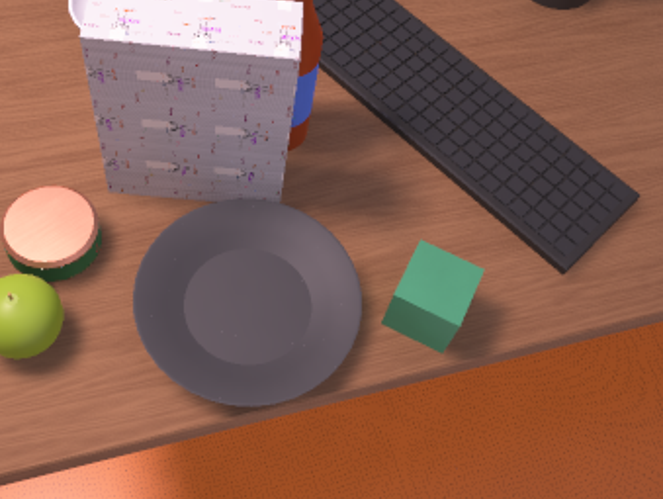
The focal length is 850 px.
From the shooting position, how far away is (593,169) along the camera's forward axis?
0.88 metres

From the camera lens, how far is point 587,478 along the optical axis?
4.520ft

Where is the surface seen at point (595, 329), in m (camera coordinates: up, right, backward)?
(-0.076, 0.249, -0.808)

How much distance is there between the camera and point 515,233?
0.84 meters

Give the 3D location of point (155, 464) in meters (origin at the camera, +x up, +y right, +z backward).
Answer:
(-0.329, -0.268, -1.300)

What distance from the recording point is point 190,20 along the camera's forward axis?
643 millimetres

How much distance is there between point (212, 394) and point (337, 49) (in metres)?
0.41

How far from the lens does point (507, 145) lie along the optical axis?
87.6 cm

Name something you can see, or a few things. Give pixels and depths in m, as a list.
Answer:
- keyboard [464, 120]: 0.886 m
- can [51, 233]: 0.743 m
- plate [247, 302]: 0.769 m

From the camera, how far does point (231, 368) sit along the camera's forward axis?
0.73 m

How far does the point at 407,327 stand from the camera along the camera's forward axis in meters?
0.76

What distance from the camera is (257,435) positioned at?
134.2 centimetres
